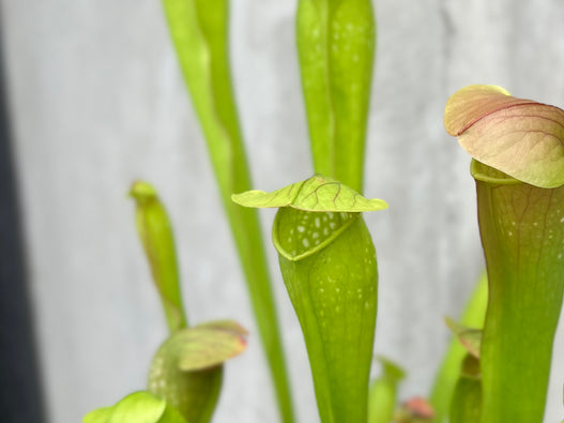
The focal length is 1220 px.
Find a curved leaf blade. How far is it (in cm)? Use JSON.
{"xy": [311, 197], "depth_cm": 29.3}
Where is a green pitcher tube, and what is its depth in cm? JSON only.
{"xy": [208, 76], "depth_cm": 41.2}
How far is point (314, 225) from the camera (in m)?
0.31
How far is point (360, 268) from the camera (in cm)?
30.9
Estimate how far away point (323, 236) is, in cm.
31.0
